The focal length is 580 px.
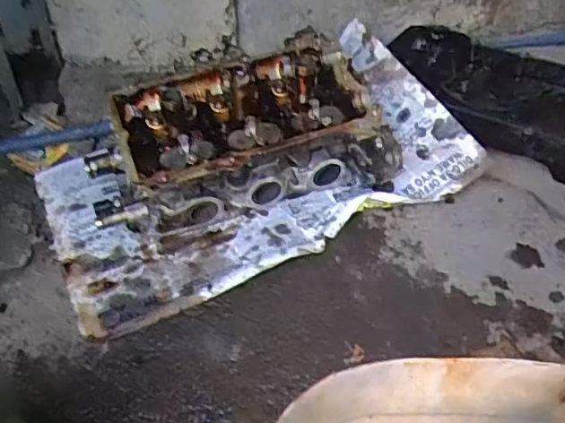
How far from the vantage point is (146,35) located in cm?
83.3

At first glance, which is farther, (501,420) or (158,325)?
(158,325)

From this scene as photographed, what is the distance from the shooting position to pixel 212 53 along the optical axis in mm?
861

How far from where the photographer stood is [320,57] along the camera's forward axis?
776 millimetres

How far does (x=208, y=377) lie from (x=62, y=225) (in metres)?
0.295

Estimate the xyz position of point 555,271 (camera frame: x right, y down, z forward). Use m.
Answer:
(0.309, 0.068, 0.663)

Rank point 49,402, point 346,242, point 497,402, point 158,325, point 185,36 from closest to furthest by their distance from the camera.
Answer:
point 497,402 < point 49,402 < point 158,325 < point 346,242 < point 185,36

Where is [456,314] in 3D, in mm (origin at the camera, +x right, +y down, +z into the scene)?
(185, 109, 621)

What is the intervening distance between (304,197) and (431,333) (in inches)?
9.68

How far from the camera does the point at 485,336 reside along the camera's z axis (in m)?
0.596

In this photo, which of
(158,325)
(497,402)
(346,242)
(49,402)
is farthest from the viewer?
(346,242)

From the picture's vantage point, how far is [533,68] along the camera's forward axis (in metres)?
0.855

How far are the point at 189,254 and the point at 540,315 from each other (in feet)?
1.300

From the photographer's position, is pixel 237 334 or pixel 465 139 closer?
pixel 237 334

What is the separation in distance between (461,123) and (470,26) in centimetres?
28.5

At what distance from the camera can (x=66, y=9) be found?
804 mm

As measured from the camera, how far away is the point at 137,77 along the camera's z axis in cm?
87.0

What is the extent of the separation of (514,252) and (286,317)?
0.926ft

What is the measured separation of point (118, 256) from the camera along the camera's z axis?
0.706 metres

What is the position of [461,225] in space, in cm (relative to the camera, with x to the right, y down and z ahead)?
(22.0, 1.7, 71.9)

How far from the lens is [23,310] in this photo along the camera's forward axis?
25.88 inches

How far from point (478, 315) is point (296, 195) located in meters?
0.272

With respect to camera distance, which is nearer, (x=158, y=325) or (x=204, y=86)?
(x=158, y=325)
